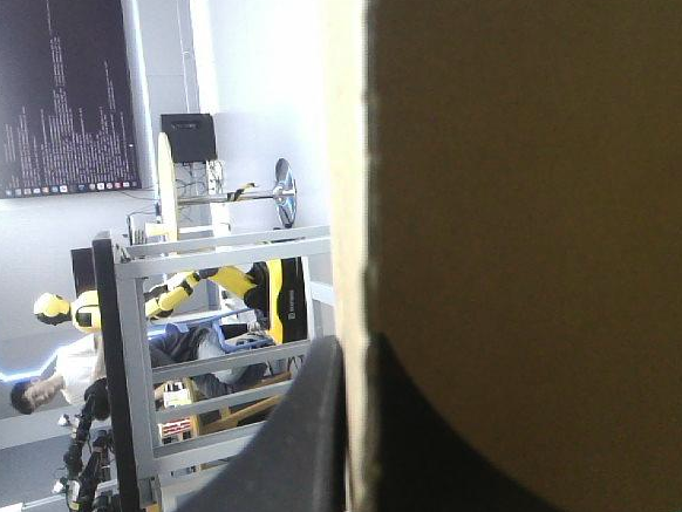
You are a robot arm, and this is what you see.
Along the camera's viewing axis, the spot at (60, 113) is 4.78 meters out.
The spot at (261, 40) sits 3.32 meters from the camera.
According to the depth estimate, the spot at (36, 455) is 4.60 meters from the camera.
